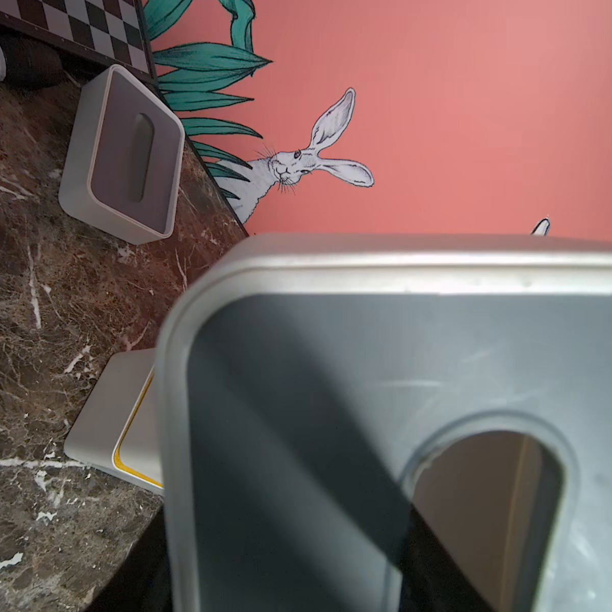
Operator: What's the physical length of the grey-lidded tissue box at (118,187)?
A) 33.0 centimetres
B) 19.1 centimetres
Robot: B
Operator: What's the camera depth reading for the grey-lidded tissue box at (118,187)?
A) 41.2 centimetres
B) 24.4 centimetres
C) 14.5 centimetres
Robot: A
